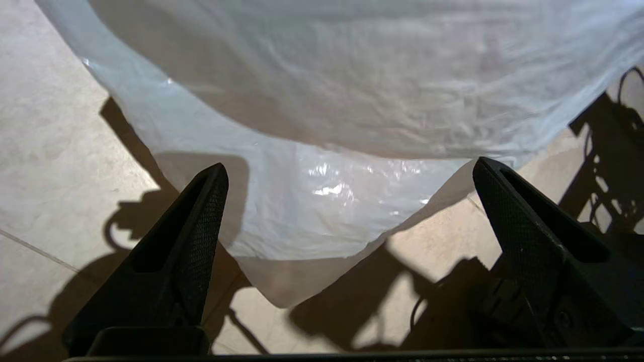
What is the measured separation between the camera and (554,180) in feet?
1.641

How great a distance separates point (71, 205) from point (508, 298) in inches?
17.73

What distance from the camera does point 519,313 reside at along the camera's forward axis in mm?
352

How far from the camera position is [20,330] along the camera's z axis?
270mm

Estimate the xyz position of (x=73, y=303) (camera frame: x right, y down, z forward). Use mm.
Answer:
(-212, 103, 284)

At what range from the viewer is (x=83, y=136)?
284mm

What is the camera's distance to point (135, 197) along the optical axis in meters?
0.298

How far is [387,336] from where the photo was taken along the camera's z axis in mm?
400

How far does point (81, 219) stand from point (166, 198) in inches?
2.69

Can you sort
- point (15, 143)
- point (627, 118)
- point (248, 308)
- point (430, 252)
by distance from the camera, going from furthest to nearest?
point (627, 118) > point (430, 252) > point (248, 308) > point (15, 143)

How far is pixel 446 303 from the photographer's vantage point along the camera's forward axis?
432mm

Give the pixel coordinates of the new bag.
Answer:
(302, 211)

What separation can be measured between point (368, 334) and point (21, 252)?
0.348 meters

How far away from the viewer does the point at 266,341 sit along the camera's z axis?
346 mm

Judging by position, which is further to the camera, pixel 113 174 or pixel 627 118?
pixel 627 118

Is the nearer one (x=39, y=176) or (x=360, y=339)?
(x=39, y=176)

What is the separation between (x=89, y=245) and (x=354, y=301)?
0.272 metres

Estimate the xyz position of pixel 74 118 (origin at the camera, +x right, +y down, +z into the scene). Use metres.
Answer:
(-0.209, -0.056, 0.281)
